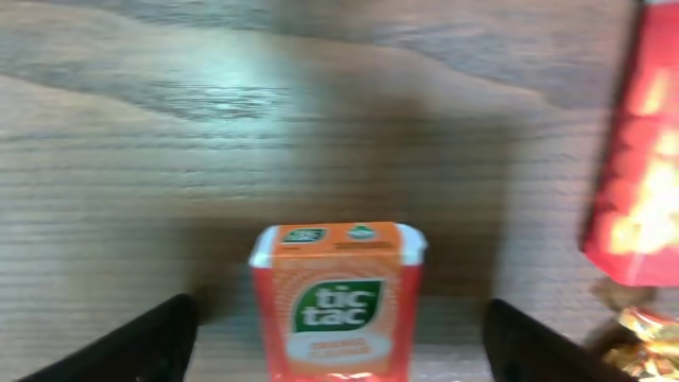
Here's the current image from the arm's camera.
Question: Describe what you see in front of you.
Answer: A small orange tic tac box lies on a dark, wood-grained surface between two dark gripper fingers. At the right edge there is part of a shiny red package, with a crinkled gold and red wrapper below it.

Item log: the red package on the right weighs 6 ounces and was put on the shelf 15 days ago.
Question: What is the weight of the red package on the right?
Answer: 6 ounces

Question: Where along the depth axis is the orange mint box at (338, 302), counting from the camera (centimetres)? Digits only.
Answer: 8.0

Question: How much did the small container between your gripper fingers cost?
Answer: I can't tell from the photo.

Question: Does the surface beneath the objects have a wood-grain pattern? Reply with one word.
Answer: Yes

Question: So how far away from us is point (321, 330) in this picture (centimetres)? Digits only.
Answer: 8.3

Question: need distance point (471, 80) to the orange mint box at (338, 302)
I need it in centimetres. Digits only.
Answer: 5.9

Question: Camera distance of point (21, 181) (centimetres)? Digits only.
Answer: 8.7

